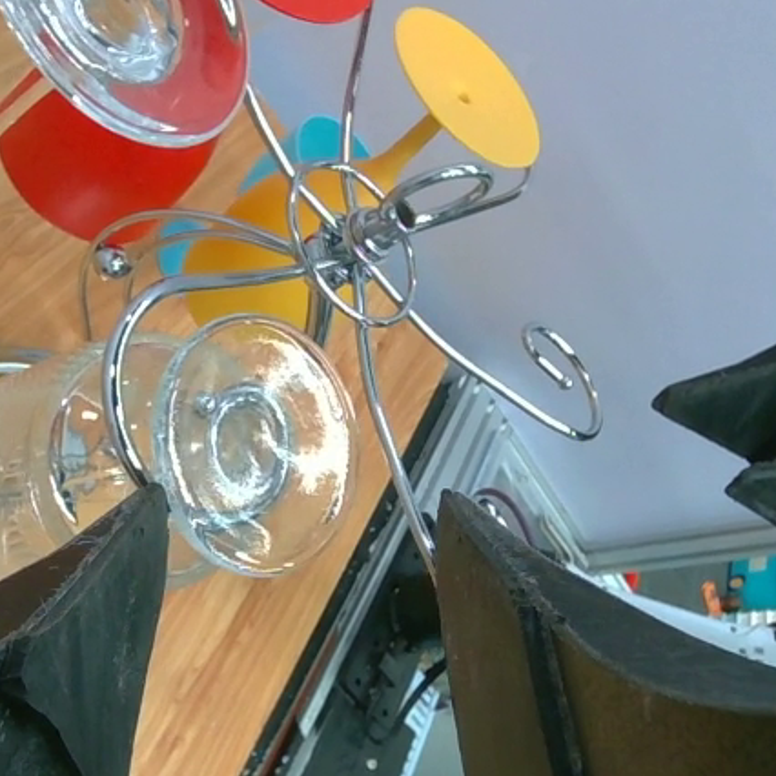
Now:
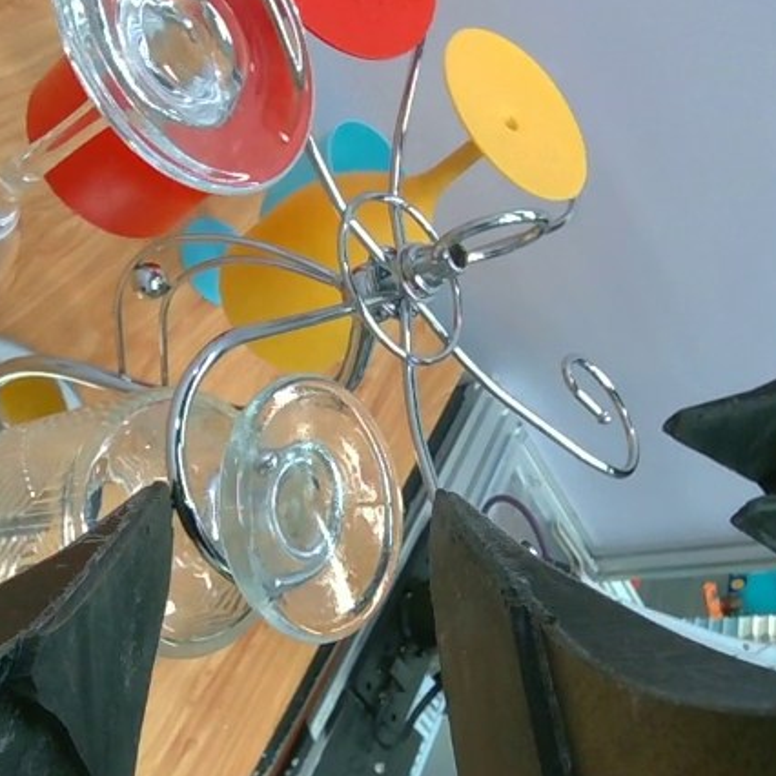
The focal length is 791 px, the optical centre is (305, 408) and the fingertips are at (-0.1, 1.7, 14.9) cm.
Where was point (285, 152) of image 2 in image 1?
[223, 99]
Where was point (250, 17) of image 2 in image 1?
out of view
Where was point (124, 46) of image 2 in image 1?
[60, 7]
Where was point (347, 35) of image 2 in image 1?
out of view
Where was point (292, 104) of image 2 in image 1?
[228, 57]
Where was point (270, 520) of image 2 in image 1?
[211, 459]
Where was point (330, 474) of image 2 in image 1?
[274, 411]
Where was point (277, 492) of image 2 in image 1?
[218, 432]
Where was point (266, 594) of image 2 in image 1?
[204, 531]
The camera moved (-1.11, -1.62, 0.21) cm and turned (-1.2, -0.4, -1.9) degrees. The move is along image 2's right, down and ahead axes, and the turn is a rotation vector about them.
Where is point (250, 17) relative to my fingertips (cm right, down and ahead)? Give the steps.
Match in image 1: out of view, so can't triangulate
Depth by eye ≈ 18.2 cm
Right of the camera = (x − centre x) × depth ÷ focal length = (250 − 305) × 18.2 ÷ 791 = -1.3 cm
Down from the camera = (y − centre y) × depth ÷ focal length = (17 − 408) × 18.2 ÷ 791 = -9.0 cm
From the fingertips = (right, down, depth) − fingertips = (-1.3, -9.0, 18.2) − (-0.1, 1.7, 14.9) = (-1.2, -10.7, 3.3) cm
Between the fingers? no
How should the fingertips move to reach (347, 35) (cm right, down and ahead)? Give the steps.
Match in image 1: out of view, so can't triangulate
Depth by eye ≈ 22.4 cm
Right of the camera = (x − centre x) × depth ÷ focal length = (347 − 305) × 22.4 ÷ 791 = 1.2 cm
Down from the camera = (y − centre y) × depth ÷ focal length = (35 − 408) × 22.4 ÷ 791 = -10.6 cm
From the fingertips = (right, down, depth) − fingertips = (1.2, -10.6, 22.4) − (-0.1, 1.7, 14.9) = (1.3, -12.3, 7.5) cm
Between the fingers? no
